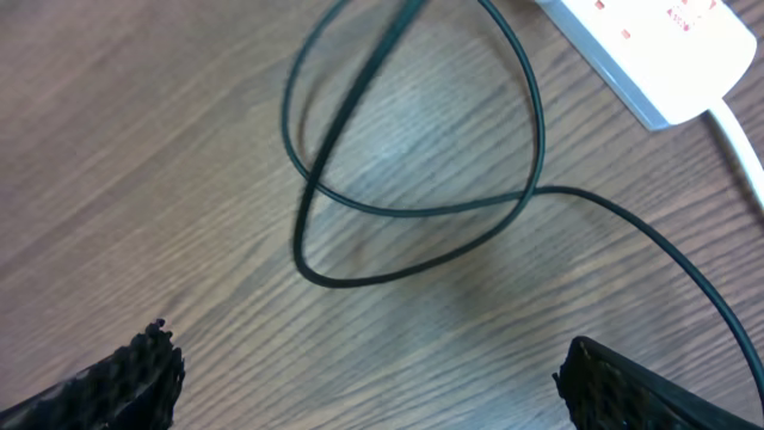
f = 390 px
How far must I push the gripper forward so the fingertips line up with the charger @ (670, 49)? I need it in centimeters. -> 16.2 cm
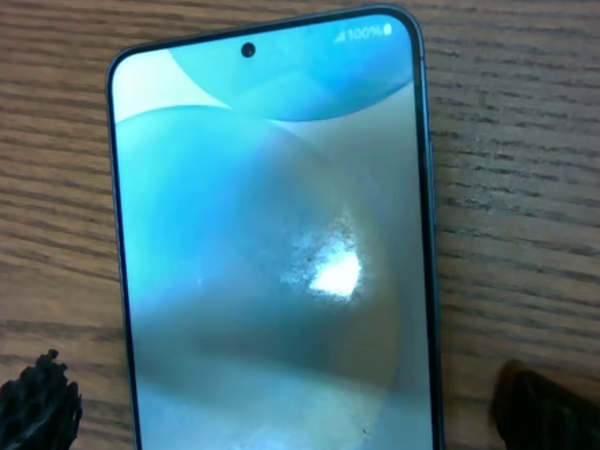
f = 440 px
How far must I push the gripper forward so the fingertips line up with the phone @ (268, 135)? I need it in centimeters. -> 2.6 cm
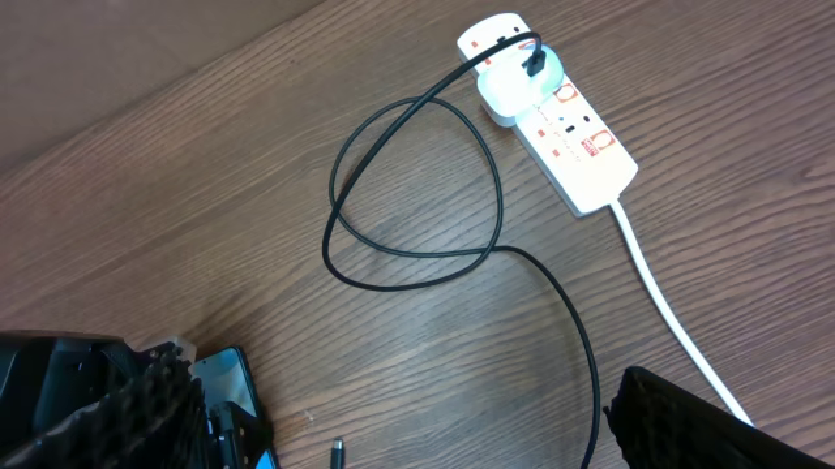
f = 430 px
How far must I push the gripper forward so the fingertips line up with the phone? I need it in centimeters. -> 24.0 cm
